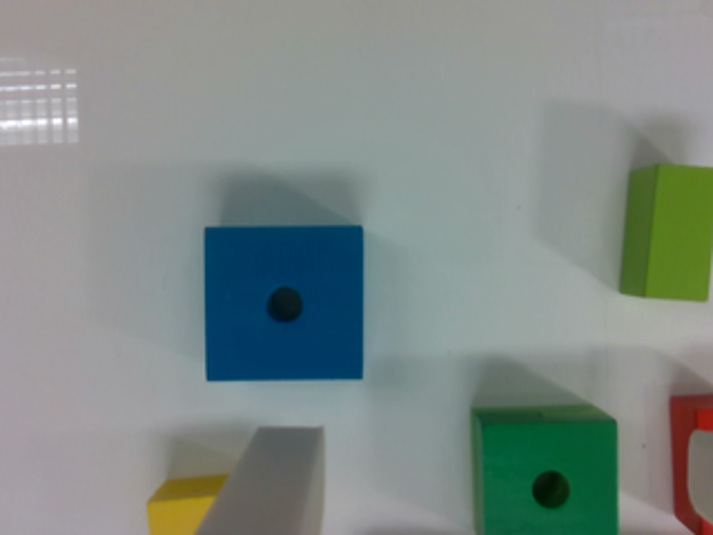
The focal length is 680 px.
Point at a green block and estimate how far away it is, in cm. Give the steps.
Position in the image: (669, 210)
Edges: (663, 298), (675, 165)
Span in pixels = √((675 − 663)² + (298 − 165)²) = 134 px
True span ≈ 5.8 cm
Depth = focal length × true span / span in pixels = 680 × 5.8 / 134 = 29.4 cm
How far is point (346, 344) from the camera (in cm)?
30.2
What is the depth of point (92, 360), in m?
0.332
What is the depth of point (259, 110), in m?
0.327
